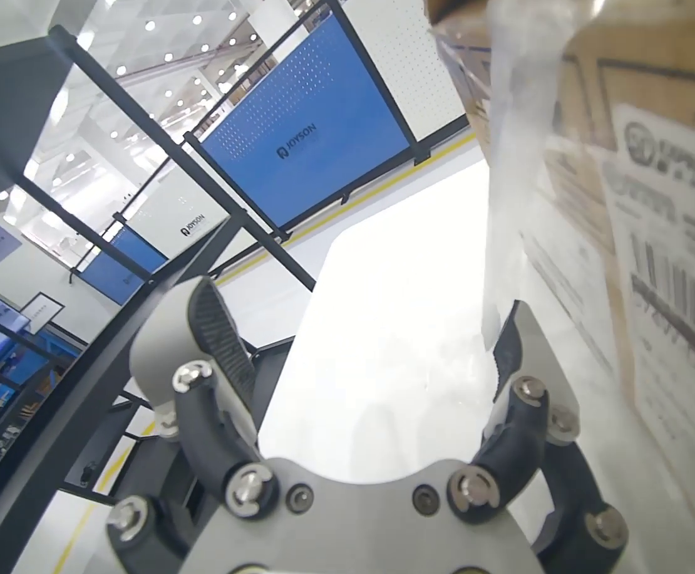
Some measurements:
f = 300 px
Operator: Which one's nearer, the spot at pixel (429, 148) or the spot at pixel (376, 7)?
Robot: the spot at pixel (376, 7)
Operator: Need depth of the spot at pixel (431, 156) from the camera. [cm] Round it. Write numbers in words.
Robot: two hundred seventeen centimetres
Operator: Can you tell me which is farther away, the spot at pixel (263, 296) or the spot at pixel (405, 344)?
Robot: the spot at pixel (263, 296)
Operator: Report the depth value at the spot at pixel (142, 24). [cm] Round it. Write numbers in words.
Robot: three hundred forty-seven centimetres
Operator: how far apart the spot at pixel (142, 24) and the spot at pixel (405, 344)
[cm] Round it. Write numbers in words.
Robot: five hundred twenty-three centimetres
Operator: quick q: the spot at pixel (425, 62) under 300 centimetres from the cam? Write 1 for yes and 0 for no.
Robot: 1
